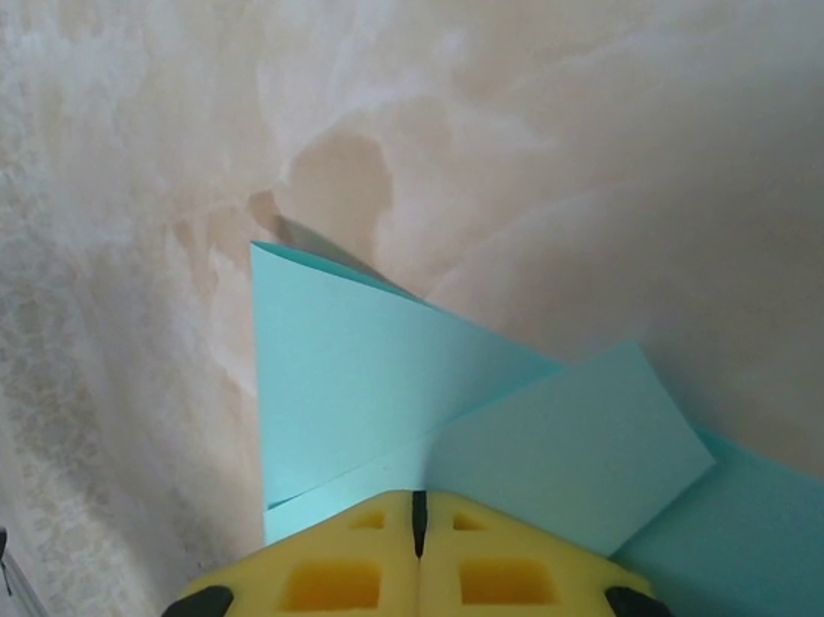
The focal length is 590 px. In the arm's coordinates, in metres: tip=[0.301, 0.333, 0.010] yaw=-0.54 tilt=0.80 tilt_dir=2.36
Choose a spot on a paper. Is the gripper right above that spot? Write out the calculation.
Paper: at (754, 556)
Where the gripper would land: (433, 516)
Gap right in the picture ≈ 0.045 m
Gap up in the picture ≈ 0.018 m, ignoring height (the point only appears below the landing spot because of the viewpoint)
Picture right, in the arm's axes = (cos(yaw), sin(yaw)) = (cos(-0.54), sin(-0.54)) = (0.858, -0.514)
Picture up, in the arm's axes = (-sin(yaw), cos(yaw)) = (0.514, 0.858)
Move = gap right * picture right + gap up * picture up = 0.045 * (0.858, -0.514) + 0.018 * (0.514, 0.858) = (0.048, -0.008) m
Target = tip + move = (0.301, 0.333) + (0.048, -0.008) = (0.349, 0.325) m
Distance to move = sqrt(0.048^2 + (-0.008)^2) = 0.049 m
Lined up (within 0.02 m)? 0.049 >= 0.02, so no
